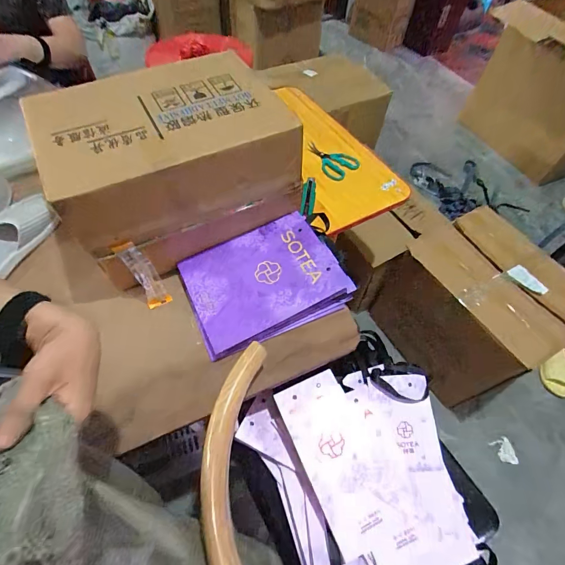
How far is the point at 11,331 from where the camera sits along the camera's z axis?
0.314 metres

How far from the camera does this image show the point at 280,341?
23.89 inches

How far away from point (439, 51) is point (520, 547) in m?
2.672

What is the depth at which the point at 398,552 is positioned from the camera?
51.7 cm

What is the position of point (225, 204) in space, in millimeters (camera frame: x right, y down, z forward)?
(-100, -135, 582)

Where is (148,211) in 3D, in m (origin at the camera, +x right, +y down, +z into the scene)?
(-0.209, -0.111, 0.522)

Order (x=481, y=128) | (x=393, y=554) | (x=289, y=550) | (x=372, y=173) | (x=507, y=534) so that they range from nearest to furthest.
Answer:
(x=393, y=554) < (x=289, y=550) < (x=372, y=173) < (x=507, y=534) < (x=481, y=128)

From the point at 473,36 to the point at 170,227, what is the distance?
8.631 feet

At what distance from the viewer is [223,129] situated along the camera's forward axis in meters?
0.544

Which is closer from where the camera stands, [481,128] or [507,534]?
[507,534]

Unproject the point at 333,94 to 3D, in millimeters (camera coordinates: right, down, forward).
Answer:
(197, -734, 1313)

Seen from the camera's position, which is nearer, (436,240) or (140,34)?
(436,240)

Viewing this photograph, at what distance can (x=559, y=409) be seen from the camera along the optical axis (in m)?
1.133

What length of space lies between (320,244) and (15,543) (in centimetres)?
56.6

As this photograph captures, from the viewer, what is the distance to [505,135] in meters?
1.750

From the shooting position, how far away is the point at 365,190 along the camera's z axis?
2.760ft

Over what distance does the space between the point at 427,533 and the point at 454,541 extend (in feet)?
0.284

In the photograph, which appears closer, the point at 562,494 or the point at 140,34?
the point at 562,494

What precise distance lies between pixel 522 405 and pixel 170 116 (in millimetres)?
1372

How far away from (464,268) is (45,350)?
988mm

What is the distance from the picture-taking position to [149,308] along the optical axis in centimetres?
64.1

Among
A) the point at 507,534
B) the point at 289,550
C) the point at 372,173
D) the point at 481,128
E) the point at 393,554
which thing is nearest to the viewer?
the point at 393,554

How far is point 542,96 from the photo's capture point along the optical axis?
1595 mm
